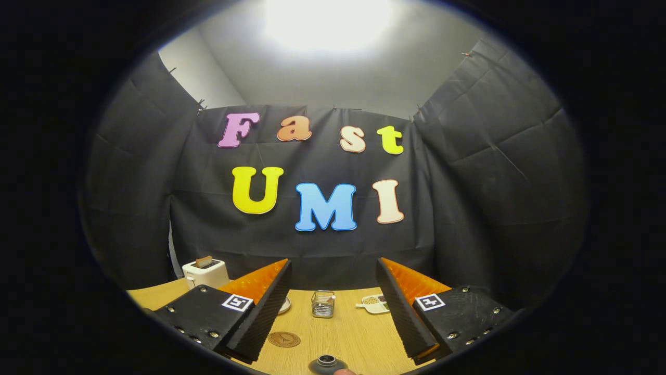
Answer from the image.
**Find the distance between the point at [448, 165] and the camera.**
Around 33.2 in

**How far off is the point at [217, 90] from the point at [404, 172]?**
Around 108.3 in

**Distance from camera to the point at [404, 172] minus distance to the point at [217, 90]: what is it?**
Around -19.6 in

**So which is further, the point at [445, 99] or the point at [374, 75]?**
The point at [374, 75]

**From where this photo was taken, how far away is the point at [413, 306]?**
Around 2.7 in

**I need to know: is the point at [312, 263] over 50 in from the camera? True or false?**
False

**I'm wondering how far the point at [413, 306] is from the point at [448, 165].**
Around 40.4 in

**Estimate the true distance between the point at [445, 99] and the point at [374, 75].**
Around 57.8 in

